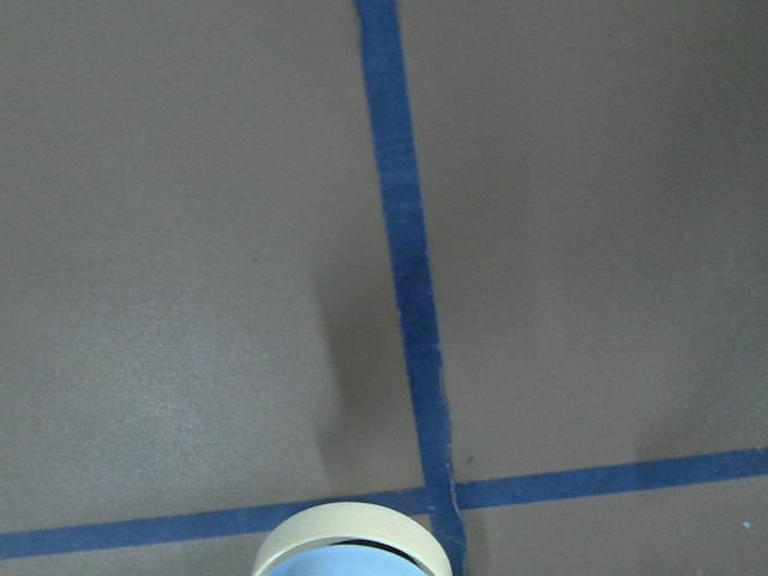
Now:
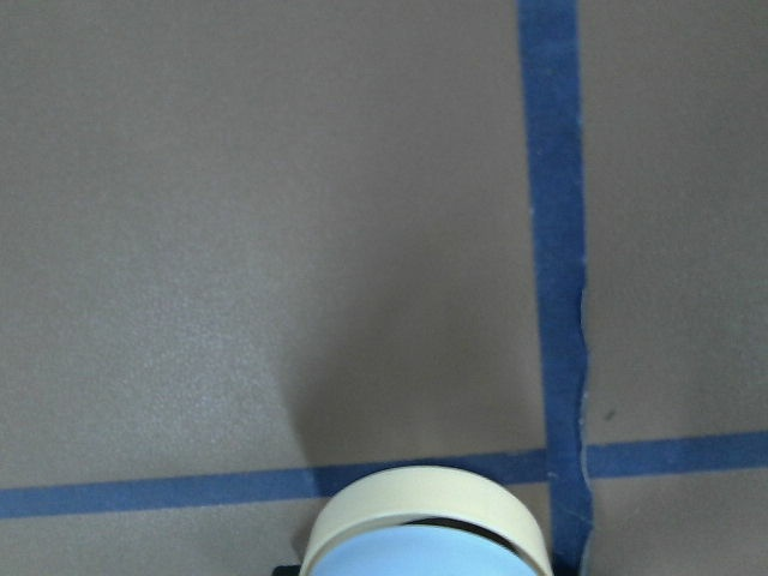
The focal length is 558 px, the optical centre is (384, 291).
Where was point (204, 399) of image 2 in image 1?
[157, 455]
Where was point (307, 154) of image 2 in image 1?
[235, 273]
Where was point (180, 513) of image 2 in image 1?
[136, 550]
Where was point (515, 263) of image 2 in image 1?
[390, 349]
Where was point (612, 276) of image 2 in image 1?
[460, 357]
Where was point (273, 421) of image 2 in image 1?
[212, 472]
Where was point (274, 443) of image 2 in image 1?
[213, 489]
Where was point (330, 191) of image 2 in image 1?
[252, 299]
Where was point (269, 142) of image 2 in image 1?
[207, 265]
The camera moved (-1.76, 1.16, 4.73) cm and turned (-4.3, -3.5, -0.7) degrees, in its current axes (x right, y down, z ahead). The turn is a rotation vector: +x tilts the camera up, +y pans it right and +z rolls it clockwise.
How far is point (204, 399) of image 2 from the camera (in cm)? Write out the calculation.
Match in image 1: (157, 455)
Lens distortion: small
Corrected for the turn = (157, 455) rotated by (4.3, 3.5, 0.7) degrees = (198, 405)
Parallax in x = 198 - 204 = -6 px, too small to triangulate
Depth ~ 15.1 cm
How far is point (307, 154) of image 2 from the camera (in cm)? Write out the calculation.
Match in image 1: (235, 273)
Lens distortion: small
Corrected for the turn = (235, 273) rotated by (4.3, 3.5, 0.7) degrees = (271, 230)
Parallax in y = 230 - 154 = 76 px
Pixels from centre = 230 - 291 = -61 px
Depth = (focal length * move down - pixels from centre * move ahead) / parallax = (558 * 1.16 - (-61) * 4.73) / 76 = (647.28 - (-288.53)) / 76 = 935.81 / 76 = 12.3 cm
